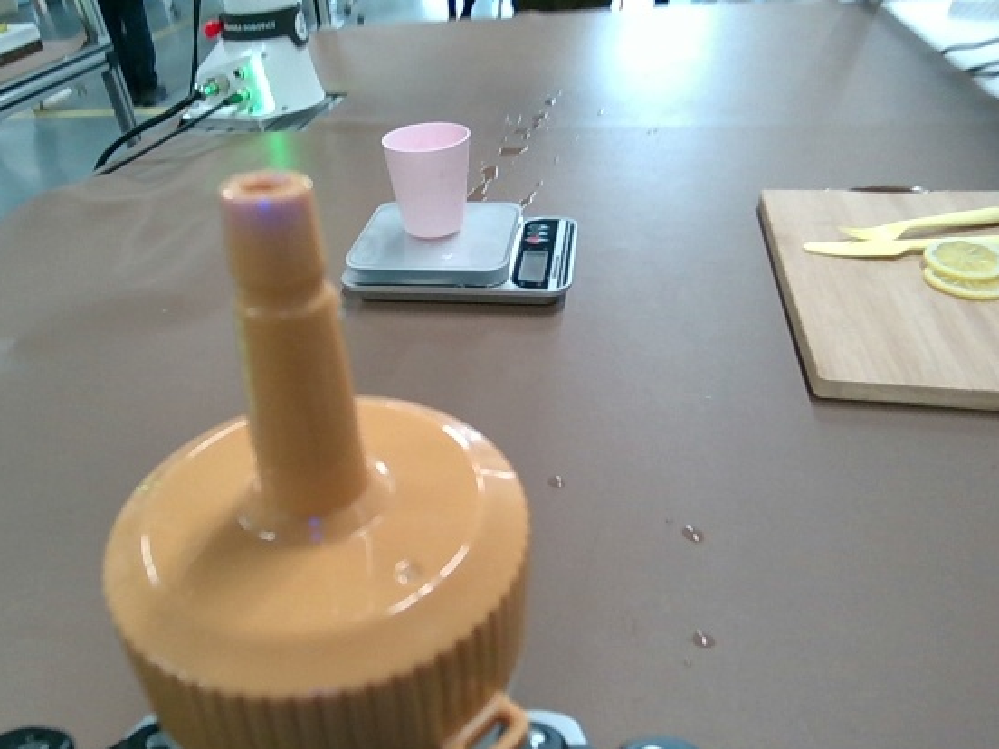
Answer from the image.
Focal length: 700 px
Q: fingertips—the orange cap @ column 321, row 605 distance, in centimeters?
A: 9.6 cm, roughly.
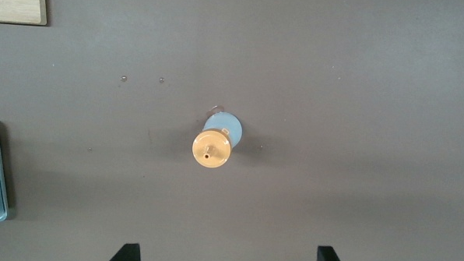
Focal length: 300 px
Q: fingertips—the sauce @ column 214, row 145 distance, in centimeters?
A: 25.7 cm, roughly.
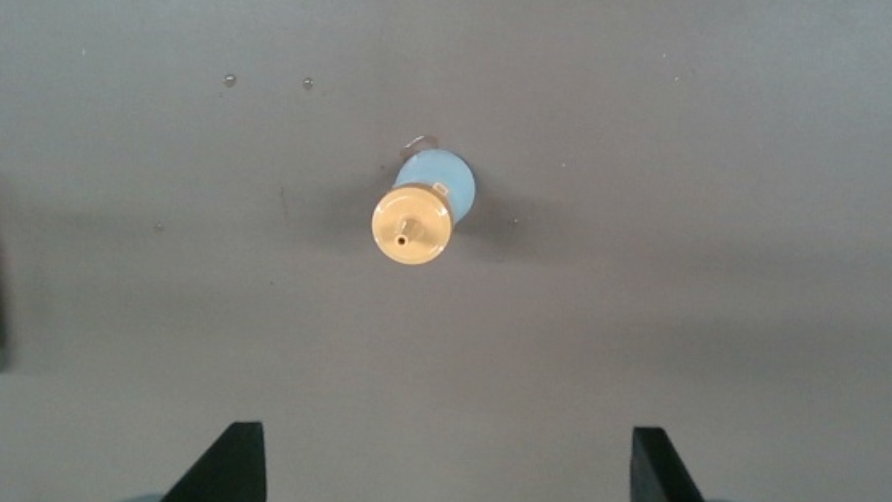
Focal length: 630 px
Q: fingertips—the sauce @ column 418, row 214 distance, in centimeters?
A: 25.8 cm, roughly.
